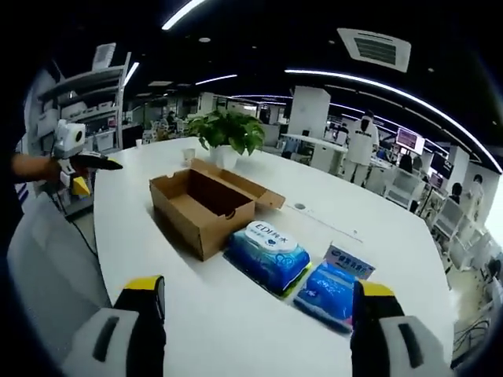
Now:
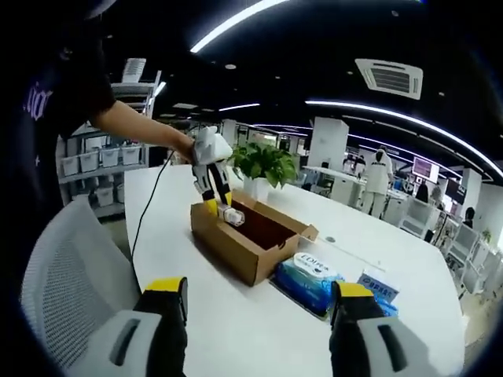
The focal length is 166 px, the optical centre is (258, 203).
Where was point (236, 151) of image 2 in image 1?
[199, 121]
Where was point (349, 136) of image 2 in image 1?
[330, 105]
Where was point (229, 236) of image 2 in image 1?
[176, 207]
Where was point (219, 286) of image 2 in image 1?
[171, 261]
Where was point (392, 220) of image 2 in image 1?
[375, 188]
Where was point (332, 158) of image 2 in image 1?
[313, 126]
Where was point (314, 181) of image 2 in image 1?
[294, 149]
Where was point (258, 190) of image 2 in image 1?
[225, 158]
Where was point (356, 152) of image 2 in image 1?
[338, 121]
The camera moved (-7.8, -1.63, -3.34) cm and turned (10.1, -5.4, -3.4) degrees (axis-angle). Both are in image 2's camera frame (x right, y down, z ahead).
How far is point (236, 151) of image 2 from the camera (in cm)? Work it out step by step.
Match in image 1: (199, 121)
Lens distortion: too large to triangulate
Depth by eye: about 81.5 cm
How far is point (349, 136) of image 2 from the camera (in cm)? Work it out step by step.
Match in image 1: (330, 105)
Lens distortion: too large to triangulate
Depth by eye: about 540.6 cm
